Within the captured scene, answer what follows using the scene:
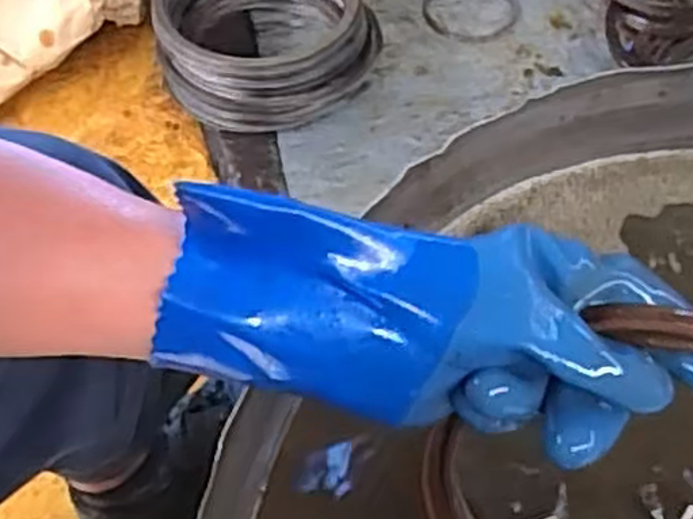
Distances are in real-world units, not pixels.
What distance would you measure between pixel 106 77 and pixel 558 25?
1.740 ft

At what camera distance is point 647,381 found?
344mm

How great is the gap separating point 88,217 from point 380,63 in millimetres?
692

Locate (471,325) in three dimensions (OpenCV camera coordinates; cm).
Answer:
(4.7, 2.4, 33.6)

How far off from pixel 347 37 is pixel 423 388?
612 mm

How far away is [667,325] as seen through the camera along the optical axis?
13.64 inches

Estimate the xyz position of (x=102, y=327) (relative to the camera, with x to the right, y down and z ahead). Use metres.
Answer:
(-0.091, 0.024, 0.352)

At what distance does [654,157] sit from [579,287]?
0.841 feet

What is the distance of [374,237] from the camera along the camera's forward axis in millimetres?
339

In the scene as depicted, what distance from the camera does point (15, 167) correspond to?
0.359 m

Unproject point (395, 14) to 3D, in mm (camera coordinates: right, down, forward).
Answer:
(58, -287, 1035)

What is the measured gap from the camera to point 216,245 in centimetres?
34.2

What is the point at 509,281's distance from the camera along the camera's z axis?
13.38 inches

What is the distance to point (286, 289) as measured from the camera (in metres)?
0.343

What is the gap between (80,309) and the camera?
0.349 metres

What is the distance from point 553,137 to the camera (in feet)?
1.767
